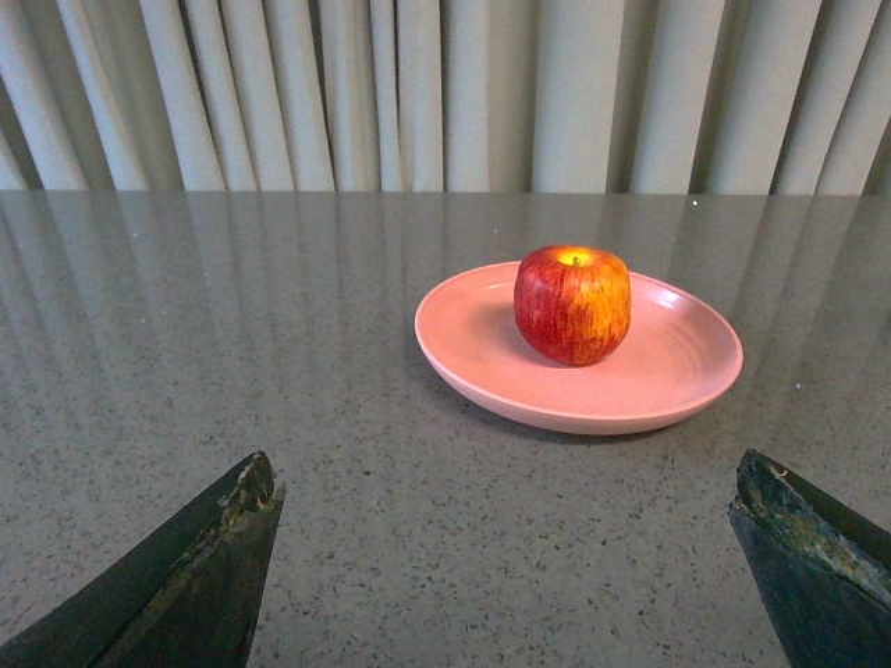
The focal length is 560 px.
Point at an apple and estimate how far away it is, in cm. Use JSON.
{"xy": [574, 302], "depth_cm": 30.4}
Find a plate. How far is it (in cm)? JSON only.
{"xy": [668, 376], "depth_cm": 33.1}
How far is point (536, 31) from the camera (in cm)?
64.9
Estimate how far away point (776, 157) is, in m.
0.699
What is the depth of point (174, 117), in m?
0.660
